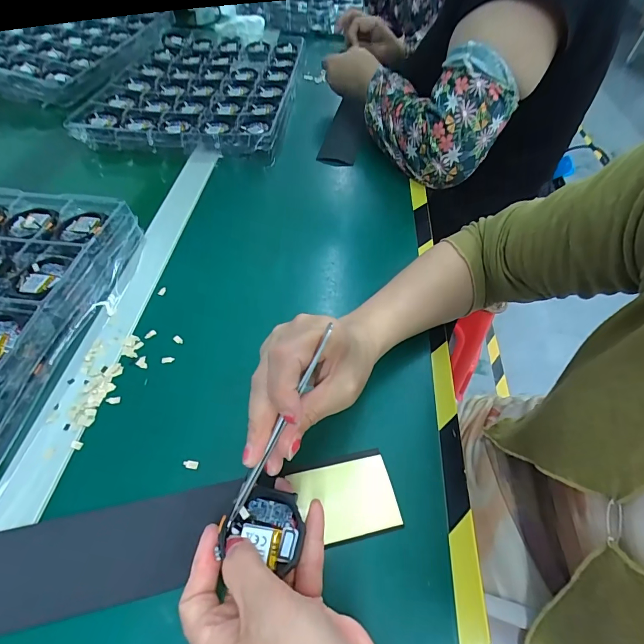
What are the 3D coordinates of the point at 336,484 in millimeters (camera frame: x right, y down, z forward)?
(12, 137, 313)

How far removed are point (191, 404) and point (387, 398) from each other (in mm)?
167

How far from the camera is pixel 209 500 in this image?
26.4cm

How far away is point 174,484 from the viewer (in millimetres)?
272

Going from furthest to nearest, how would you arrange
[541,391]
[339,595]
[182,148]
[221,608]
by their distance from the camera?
[541,391] → [182,148] → [339,595] → [221,608]

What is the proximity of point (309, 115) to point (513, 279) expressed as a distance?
0.479m

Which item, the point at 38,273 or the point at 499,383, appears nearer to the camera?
the point at 38,273

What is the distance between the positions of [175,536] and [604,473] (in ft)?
0.890

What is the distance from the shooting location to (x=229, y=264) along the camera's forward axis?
0.415m

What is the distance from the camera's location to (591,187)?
0.245 m

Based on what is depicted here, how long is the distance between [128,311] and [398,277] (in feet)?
0.869

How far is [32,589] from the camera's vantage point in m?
0.229

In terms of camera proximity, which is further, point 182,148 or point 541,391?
point 541,391

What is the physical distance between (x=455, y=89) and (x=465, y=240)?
228 millimetres

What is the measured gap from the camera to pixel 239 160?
1.750 ft

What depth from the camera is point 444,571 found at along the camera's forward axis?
0.819ft

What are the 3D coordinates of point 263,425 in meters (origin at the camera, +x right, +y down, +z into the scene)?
(-0.033, 0.058, 0.208)

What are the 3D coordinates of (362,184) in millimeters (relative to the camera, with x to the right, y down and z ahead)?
(59, -201, 544)

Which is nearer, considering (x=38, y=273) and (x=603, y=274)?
(x=603, y=274)

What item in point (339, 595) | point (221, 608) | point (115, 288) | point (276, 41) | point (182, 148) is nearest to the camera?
point (221, 608)

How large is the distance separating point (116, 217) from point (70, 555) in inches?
12.04

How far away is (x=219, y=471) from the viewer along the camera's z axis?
11.03 inches

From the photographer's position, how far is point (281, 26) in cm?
79.8
